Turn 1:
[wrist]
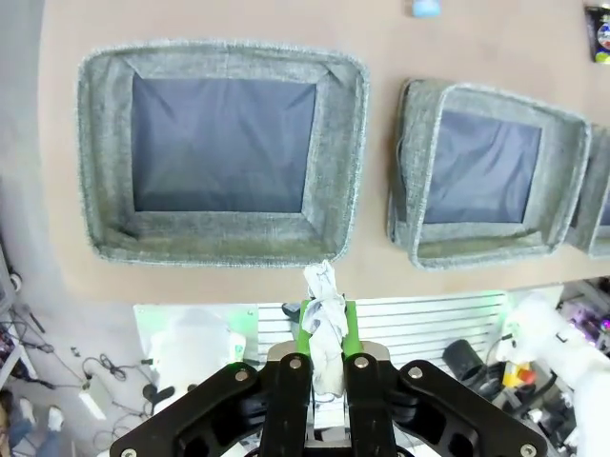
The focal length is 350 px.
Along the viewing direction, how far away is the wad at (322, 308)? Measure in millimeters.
135
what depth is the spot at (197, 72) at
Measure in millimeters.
335
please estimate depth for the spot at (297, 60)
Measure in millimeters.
325
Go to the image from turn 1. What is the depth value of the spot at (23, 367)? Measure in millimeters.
1448
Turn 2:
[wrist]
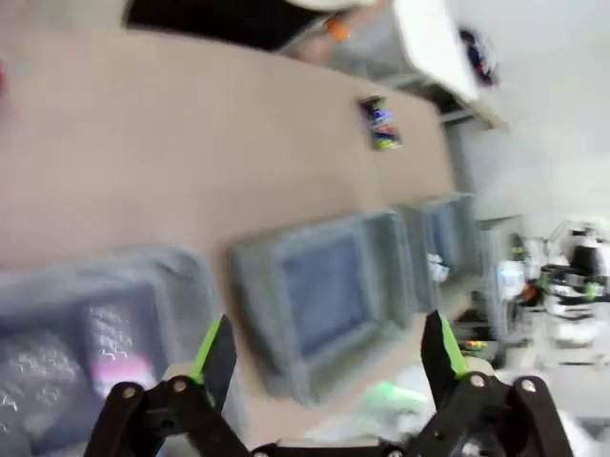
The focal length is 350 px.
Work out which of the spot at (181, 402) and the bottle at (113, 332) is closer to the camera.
spot at (181, 402)
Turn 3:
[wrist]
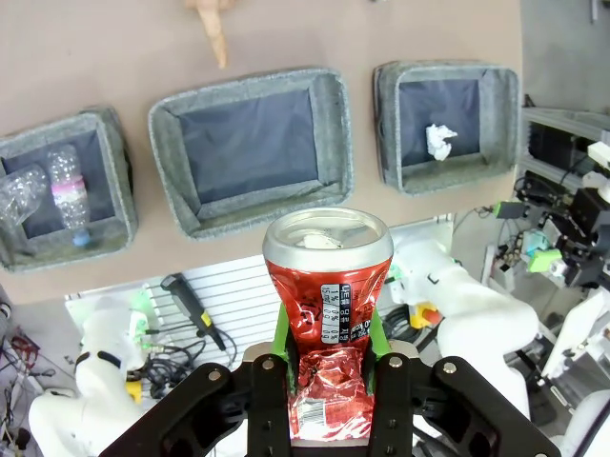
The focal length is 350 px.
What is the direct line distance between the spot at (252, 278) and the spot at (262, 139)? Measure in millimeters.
397
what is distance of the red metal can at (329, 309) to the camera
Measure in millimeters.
121
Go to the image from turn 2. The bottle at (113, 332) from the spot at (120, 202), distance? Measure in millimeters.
142
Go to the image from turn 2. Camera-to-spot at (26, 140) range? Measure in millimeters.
266
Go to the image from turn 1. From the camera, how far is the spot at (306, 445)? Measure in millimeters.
75
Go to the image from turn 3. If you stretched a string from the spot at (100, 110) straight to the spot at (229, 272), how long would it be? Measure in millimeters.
490
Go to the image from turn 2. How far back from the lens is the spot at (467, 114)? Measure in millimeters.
2784
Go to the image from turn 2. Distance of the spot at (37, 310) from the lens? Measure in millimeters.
263
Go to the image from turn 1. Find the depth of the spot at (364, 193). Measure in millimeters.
433
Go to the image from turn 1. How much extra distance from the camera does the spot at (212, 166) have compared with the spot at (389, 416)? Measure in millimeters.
300
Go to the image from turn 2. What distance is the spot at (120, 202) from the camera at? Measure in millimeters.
342
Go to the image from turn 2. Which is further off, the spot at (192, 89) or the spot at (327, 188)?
spot at (327, 188)
